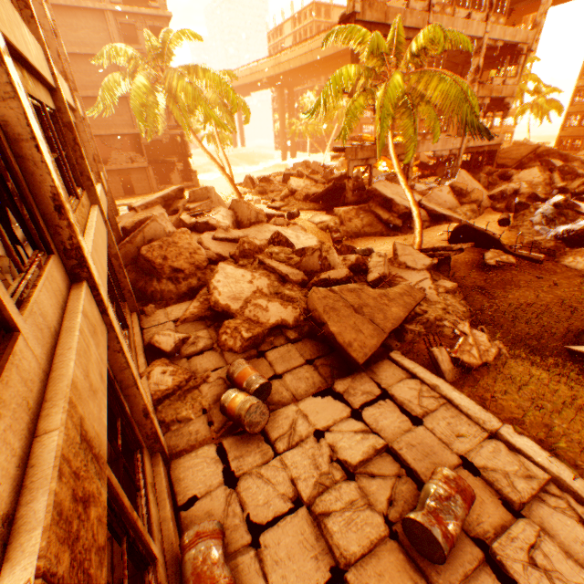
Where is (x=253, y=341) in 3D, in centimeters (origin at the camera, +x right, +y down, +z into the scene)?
(-98, 125, 734)

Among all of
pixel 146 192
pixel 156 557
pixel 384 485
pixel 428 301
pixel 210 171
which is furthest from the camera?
pixel 210 171

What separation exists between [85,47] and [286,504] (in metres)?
37.1

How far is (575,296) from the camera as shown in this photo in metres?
10.0

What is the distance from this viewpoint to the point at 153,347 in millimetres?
7258

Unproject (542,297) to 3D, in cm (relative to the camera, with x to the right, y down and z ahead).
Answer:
(875, 18, 1020)

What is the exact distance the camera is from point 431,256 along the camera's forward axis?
11.6m

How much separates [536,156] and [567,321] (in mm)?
24467

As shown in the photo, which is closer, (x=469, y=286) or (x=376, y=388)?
(x=376, y=388)

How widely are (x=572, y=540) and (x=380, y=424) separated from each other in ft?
8.68

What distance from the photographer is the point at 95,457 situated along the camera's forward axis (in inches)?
73.7

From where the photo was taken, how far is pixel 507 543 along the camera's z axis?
3646mm

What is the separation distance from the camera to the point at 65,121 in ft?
20.5

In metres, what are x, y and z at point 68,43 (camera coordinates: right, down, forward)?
(-19.10, -21.29, 25.00)

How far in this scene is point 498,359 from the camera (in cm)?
703

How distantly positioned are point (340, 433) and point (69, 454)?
451 centimetres

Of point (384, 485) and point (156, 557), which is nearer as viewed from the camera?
point (156, 557)

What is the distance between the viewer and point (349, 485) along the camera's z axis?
439 cm

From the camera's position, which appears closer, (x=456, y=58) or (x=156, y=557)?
(x=156, y=557)

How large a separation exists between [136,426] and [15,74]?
4.13m

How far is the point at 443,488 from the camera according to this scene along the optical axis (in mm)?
3730

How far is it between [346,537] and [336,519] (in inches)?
8.8

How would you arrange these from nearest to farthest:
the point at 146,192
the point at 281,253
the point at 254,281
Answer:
the point at 254,281 < the point at 281,253 < the point at 146,192
